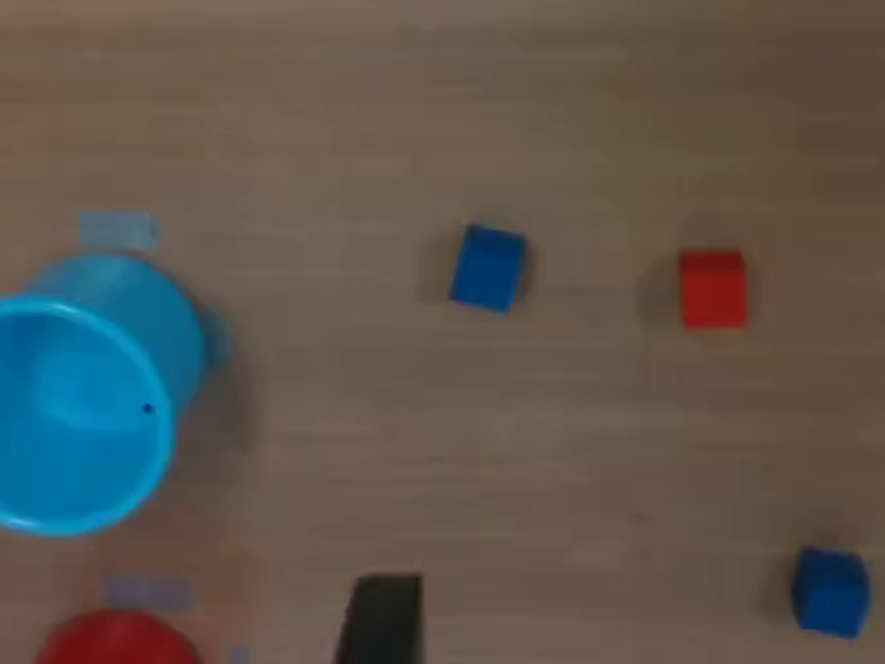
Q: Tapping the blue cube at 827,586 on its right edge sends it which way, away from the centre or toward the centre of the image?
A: toward the centre
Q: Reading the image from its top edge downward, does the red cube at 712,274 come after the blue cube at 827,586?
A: no
